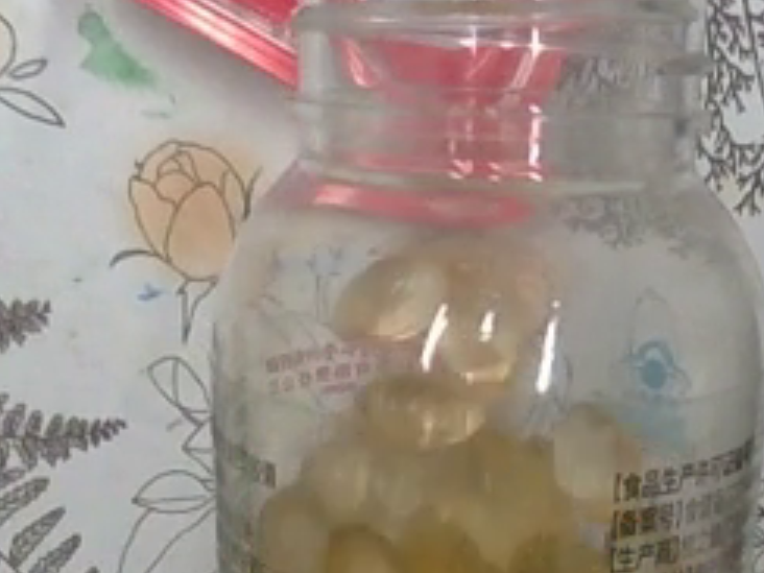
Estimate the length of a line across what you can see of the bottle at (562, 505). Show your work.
Real size ≈ 4.8 cm
Edges: (217, 505), (756, 505)
Size in pixels = 756 - 217 = 539 px
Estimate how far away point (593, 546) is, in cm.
9.9
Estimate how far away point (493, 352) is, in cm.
9.6
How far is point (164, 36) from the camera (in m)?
0.167
